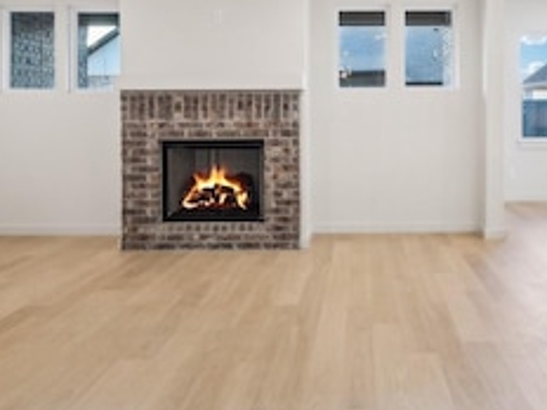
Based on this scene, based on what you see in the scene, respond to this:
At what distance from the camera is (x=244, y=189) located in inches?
215

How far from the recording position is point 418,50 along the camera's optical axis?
5539 millimetres

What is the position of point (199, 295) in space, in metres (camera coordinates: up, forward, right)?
(-0.56, 4.01, -0.43)

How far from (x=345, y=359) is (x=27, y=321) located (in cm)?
194

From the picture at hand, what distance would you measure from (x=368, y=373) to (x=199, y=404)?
75 cm

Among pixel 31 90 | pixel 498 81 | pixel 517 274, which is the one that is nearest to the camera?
pixel 517 274

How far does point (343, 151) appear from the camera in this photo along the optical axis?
18.8ft

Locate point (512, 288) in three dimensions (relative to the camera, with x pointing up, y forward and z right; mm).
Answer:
(-563, 3708, 1678)

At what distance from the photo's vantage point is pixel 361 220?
576 cm

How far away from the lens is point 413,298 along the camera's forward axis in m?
3.65

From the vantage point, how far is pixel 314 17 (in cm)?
552

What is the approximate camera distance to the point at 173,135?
5313mm

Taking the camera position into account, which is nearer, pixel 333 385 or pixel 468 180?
pixel 333 385

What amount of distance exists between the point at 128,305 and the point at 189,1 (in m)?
2.79

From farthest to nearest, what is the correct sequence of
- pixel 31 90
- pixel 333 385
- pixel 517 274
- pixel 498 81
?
1. pixel 31 90
2. pixel 498 81
3. pixel 517 274
4. pixel 333 385

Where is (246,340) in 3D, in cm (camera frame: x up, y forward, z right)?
(-69, 318, -9)

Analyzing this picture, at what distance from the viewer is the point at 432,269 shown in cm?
427

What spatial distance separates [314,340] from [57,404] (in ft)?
3.90

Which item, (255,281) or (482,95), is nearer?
(255,281)

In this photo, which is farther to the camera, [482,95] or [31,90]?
[31,90]

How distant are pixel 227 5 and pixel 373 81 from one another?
1.68 meters

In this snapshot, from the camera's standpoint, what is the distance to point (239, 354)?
300cm

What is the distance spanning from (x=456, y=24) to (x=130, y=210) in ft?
12.0
